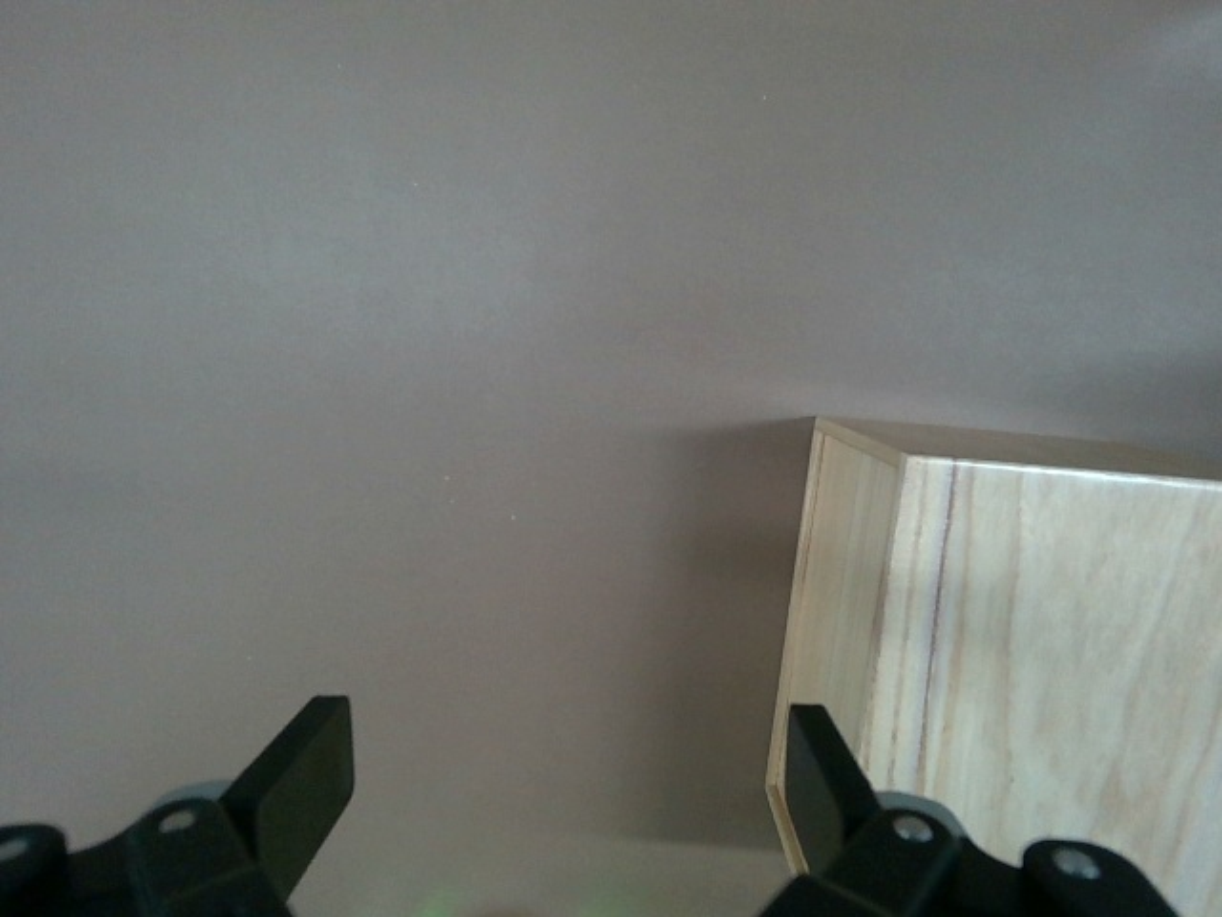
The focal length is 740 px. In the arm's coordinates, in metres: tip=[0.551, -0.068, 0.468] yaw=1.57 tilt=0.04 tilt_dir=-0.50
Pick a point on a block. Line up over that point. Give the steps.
Block: pixel (1003, 631)
Spot straight below the gripper: (617, 469)
Error right in the image ~ 0.231 m
Error up in the image ~ -0.072 m
Image right, in the arm's axes = (cos(yaw), sin(yaw)) = (cos(1.57), sin(1.57)) = (0.001, 1.000)
Image up, in the arm's axes = (-sin(yaw), cos(yaw)) = (-1.000, 0.001)
Move = error right * image right + error up * image up = 0.231 * (0.001, 1.000) + (-0.072) * (-1.000, 0.001) = (0.072, 0.231) m
Target = tip + move = (0.551, -0.068) + (0.072, 0.231) = (0.623, 0.163) m
Distance to move = sqrt(0.072**2 + 0.231**2) = 0.242 m
Lined up already (within 0.02 m)? 0.242 >= 0.02, so no
